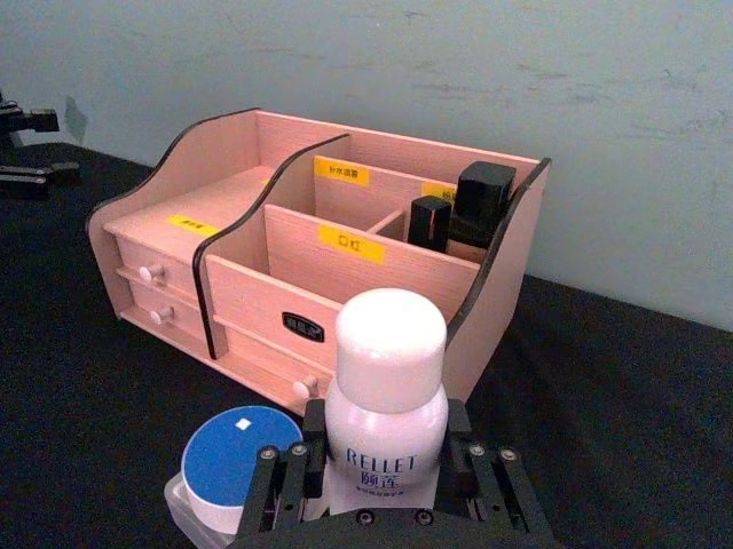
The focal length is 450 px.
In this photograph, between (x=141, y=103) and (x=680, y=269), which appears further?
(x=141, y=103)

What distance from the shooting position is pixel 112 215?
1.110 ft

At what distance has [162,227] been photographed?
333 mm

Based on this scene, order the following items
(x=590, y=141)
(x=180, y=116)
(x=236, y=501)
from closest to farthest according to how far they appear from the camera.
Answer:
(x=236, y=501)
(x=590, y=141)
(x=180, y=116)

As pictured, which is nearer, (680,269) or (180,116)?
(680,269)

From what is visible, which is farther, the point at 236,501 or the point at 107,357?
the point at 107,357

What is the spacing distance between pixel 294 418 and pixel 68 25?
70.0cm

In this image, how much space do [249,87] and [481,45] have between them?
0.283m

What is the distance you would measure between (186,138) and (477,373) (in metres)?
0.296

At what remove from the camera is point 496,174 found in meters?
0.258

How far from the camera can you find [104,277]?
1.137 ft

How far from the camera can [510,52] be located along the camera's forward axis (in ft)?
1.249

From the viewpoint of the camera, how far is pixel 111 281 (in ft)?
1.155

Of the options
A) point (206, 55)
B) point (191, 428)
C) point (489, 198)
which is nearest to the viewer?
point (489, 198)

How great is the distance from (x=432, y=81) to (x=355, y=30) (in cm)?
9.4

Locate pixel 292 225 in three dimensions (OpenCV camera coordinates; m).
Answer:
(-0.049, -0.034, 0.310)

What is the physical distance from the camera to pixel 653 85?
342 millimetres

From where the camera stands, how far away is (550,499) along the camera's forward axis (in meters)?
0.246

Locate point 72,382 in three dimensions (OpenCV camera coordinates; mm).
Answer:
(-203, 75, 312)

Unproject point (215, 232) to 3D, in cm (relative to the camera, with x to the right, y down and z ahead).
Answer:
(-10.7, -3.0, 32.6)

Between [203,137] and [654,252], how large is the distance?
1.333 feet

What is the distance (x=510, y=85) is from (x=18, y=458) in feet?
1.473

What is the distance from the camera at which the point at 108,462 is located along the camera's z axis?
0.261m
